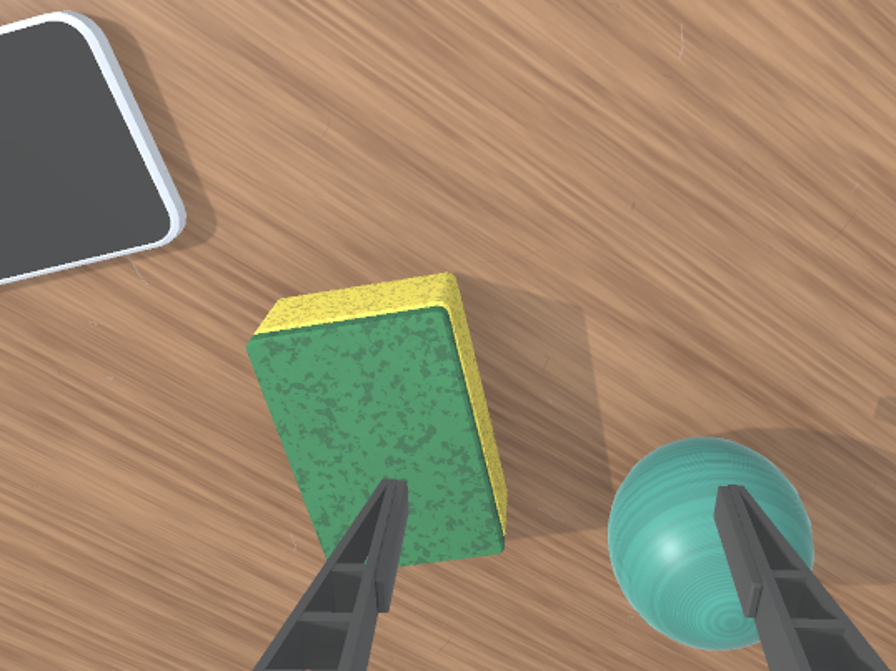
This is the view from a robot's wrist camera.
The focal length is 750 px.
Is the ball right of the gripper or left of it? Tell me briefly. Right, no doubt.
Compute the up-down displacement of the ball from the gripper's pointing axis in the gripper frame. Answer in a sentence. Nudge it 2.3 inches down.
How far does the sponge sit to either side of the jaws? Answer in a sentence. It comes to 2.0 inches to the left.
What direction, left or right, puts the gripper in line with the spot at pixel column 119, row 300? Tell me briefly. Left.
Which direction, left or right, aligns the end effector with the spot at pixel column 635, row 345? Tell me briefly. Should be right.
Say whether the arm needs to shift left or right to align with the spot at pixel column 157, row 510. Tell me briefly. Left, no doubt.
